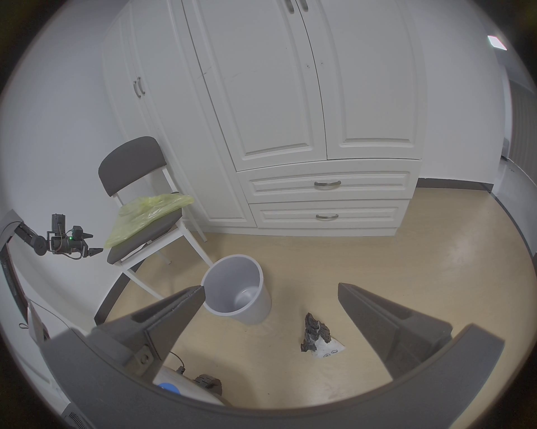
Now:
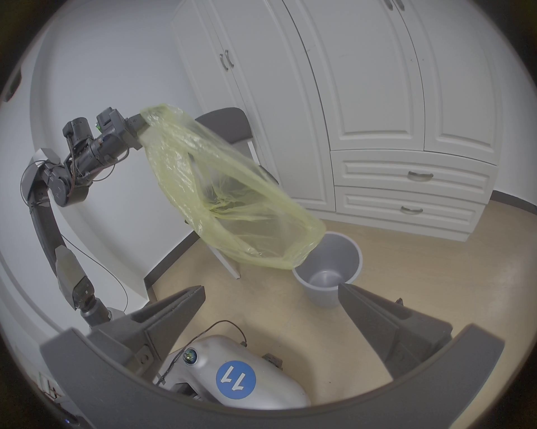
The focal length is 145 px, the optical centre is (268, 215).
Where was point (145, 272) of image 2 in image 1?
[93, 311]
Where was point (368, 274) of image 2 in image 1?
[291, 286]
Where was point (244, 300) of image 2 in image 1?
hidden
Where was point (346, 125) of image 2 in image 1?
[246, 146]
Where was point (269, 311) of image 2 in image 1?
[203, 335]
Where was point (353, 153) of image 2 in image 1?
[257, 172]
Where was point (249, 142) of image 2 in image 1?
[164, 169]
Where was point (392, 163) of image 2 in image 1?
[296, 177]
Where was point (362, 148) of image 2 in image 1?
[264, 166]
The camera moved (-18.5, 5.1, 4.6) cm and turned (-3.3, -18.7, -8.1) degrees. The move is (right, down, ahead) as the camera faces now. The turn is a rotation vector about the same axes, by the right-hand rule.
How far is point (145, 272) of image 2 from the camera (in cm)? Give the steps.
Match in image 1: (93, 311)
Lens distortion: too large to triangulate
Estimated depth: about 84.7 cm
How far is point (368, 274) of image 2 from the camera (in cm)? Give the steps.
Match in image 1: (291, 286)
Lens distortion: too large to triangulate
Estimated depth: about 53.4 cm
